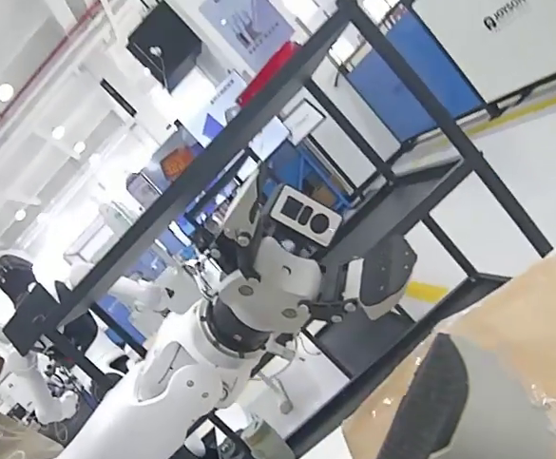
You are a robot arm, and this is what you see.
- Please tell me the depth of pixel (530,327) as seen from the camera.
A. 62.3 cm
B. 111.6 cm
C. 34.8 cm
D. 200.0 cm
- C
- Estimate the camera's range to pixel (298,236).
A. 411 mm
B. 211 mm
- A
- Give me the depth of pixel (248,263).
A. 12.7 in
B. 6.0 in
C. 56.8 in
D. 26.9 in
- A
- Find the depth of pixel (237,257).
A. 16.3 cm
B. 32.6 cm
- B
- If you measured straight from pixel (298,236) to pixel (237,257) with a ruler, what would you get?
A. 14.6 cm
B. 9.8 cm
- B
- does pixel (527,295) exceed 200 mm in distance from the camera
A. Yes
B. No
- A
